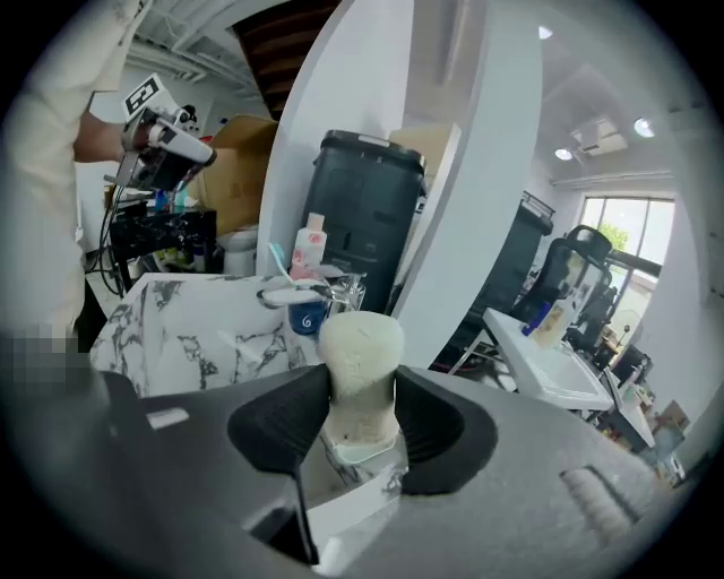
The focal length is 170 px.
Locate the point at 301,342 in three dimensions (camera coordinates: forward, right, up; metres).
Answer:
(0.292, -0.111, -0.103)

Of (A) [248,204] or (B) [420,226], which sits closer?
(A) [248,204]

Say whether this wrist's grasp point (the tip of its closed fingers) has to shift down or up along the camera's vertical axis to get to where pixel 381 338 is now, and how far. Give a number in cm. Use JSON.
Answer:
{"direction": "up", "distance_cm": 2.5}

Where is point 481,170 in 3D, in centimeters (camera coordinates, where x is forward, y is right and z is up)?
(35.9, 32.5, 31.5)

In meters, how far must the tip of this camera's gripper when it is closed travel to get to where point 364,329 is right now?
0.036

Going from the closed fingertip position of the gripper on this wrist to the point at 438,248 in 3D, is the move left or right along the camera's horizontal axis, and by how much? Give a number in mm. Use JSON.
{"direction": "right", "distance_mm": 227}

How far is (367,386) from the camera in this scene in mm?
91

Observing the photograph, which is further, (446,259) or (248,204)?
(248,204)

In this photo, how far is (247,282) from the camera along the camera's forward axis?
340mm

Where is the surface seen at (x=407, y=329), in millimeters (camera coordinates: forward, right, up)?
(583, 160, -157)

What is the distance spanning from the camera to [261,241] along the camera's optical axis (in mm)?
874

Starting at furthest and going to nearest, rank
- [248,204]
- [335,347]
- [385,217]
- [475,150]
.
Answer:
[248,204]
[385,217]
[475,150]
[335,347]

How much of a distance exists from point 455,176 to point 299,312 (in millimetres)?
522

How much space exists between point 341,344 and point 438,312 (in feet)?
1.707

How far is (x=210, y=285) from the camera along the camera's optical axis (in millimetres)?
296

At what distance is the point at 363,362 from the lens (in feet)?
0.285

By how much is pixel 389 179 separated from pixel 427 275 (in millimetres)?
470

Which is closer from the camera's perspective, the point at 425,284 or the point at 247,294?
the point at 247,294

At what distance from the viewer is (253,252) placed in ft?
3.399

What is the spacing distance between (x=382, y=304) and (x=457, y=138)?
5.856ft

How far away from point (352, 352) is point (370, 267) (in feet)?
2.487

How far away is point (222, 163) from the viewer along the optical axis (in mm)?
608

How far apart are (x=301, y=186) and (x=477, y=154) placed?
0.915 m

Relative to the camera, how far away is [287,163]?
72.4cm

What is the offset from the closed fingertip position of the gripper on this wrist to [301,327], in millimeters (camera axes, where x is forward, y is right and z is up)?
(188, -104, -23)

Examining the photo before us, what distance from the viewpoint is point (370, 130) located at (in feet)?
4.668

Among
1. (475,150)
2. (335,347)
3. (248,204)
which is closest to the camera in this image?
(335,347)
